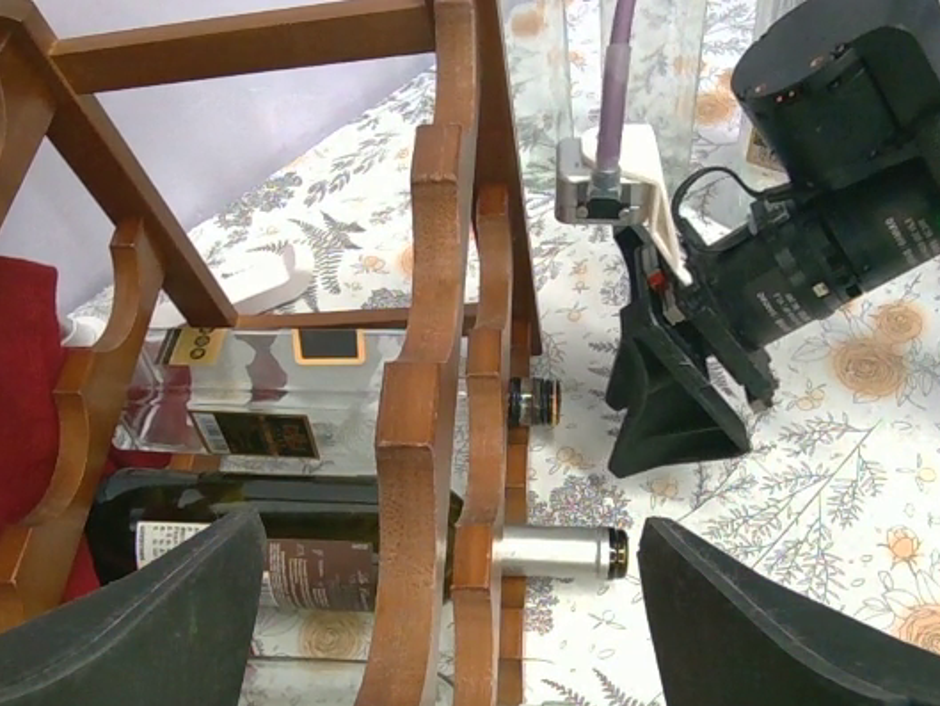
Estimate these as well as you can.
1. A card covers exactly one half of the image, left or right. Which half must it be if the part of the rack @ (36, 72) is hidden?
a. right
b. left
b.
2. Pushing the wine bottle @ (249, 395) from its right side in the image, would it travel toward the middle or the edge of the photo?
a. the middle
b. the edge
b.
